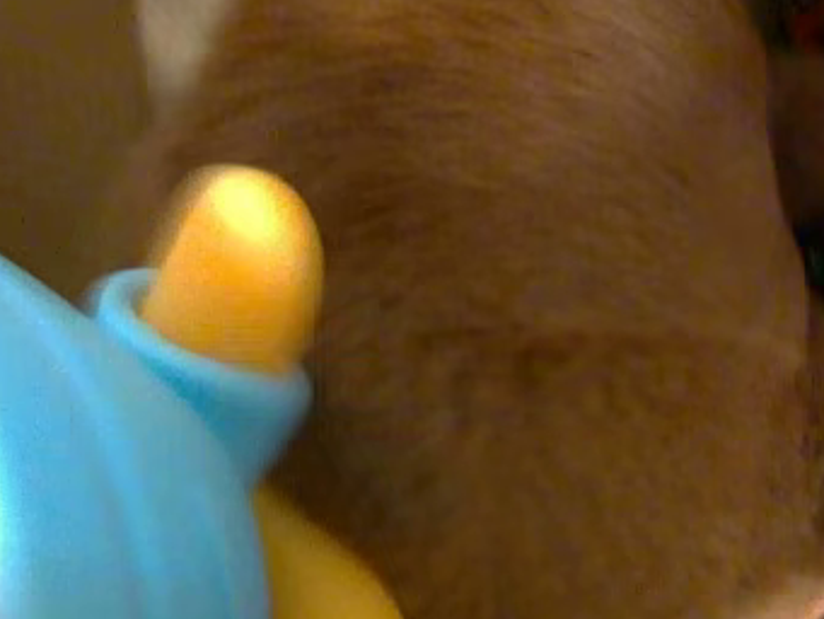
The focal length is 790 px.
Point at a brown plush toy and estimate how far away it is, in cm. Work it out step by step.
Position in the image: (590, 460)
Edge pixels: (293, 495), (815, 88)
Size in the image = √((815 − 293)² + (495 − 88)²) = 662 px
Real size ≈ 8.2 cm
Distance = focal length × real size / size in the image = 790 × 8.2 / 662 = 9.8 cm
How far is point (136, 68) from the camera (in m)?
0.156
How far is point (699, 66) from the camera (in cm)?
9.5
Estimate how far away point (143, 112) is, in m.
0.157
